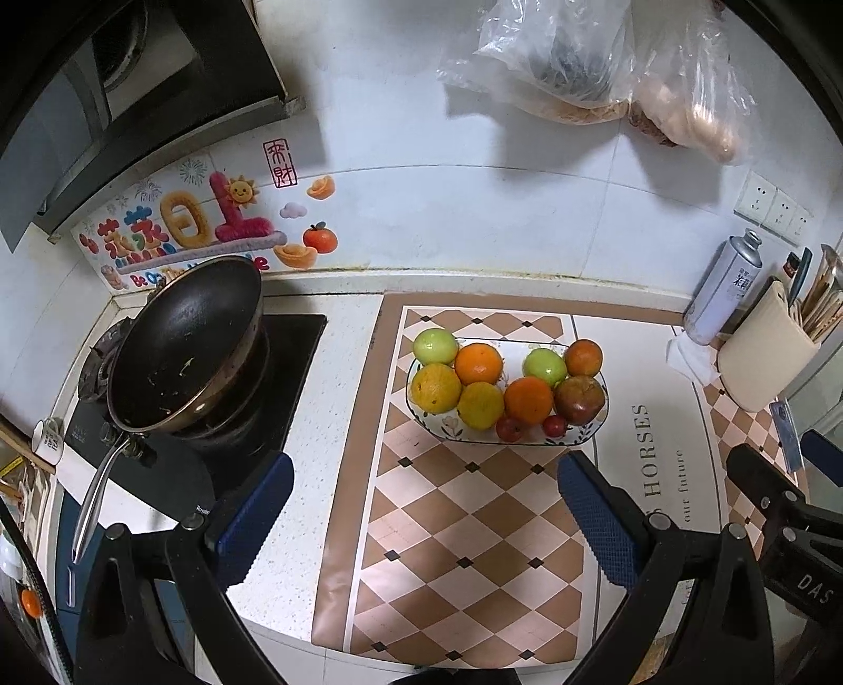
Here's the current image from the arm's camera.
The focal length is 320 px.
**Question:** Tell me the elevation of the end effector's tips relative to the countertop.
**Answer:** 26.2cm.

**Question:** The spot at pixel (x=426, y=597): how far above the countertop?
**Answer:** 0.0cm.

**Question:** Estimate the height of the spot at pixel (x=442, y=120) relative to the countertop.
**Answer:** 29.7cm.

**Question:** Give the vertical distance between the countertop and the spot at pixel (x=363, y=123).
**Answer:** 30.0cm.

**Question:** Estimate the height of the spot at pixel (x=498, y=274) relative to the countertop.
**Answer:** 4.3cm.

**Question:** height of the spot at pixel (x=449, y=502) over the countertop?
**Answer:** 0.0cm.

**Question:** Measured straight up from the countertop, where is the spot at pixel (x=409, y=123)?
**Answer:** 29.4cm.

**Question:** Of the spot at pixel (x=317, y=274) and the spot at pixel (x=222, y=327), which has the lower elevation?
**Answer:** The spot at pixel (x=317, y=274).

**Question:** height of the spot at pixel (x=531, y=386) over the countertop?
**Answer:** 6.1cm.

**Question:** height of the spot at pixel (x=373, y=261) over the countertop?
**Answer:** 5.9cm.

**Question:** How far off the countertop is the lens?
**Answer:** 38.8cm.

